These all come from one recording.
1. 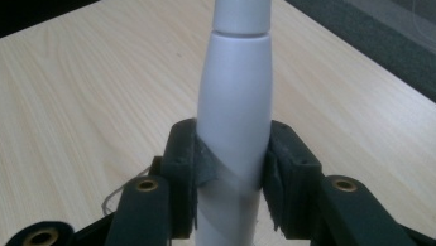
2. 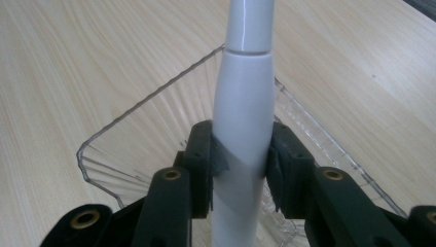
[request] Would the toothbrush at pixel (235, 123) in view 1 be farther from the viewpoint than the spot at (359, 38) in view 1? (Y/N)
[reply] N
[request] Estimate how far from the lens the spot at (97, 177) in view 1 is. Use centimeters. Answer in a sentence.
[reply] It's about 27.7cm away.
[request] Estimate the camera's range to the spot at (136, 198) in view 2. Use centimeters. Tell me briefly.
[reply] Estimated at 19.1cm.
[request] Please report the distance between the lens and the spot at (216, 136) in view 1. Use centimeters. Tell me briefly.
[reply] Looks like 8.5cm.
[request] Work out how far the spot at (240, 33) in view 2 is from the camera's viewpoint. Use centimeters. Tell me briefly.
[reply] Depth: 7.3cm.
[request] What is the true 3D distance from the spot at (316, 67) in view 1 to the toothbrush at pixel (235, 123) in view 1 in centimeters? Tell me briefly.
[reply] approx 31.8cm
